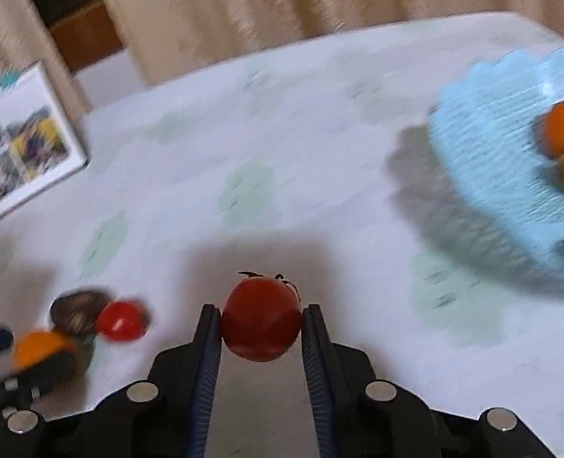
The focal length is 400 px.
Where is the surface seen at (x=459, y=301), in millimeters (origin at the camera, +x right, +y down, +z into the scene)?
(85, 35, 174)

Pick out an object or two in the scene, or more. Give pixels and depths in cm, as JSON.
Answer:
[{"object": "tomato", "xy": [262, 322], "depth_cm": 11.4}]

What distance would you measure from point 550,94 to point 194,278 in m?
0.28

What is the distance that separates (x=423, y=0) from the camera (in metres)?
0.56

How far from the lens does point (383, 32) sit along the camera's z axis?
43.6 cm

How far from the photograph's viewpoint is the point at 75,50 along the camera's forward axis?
0.69 m

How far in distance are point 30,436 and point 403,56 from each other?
17.52 inches

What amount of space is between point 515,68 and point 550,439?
0.756 ft

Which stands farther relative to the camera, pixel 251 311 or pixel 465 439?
pixel 251 311

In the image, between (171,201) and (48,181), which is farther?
(48,181)

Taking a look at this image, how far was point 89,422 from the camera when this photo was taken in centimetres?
6.5

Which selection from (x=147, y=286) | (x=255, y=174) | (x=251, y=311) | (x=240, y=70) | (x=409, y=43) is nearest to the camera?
(x=251, y=311)

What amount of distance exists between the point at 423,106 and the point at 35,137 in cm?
42.3

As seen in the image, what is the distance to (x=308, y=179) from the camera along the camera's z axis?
11.00 inches

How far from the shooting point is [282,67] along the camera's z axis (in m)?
0.44

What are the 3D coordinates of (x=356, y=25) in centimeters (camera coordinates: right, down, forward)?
(14.9, -39.3, 69.2)

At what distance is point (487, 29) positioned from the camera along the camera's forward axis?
1.312ft

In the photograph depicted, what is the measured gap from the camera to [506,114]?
0.23m
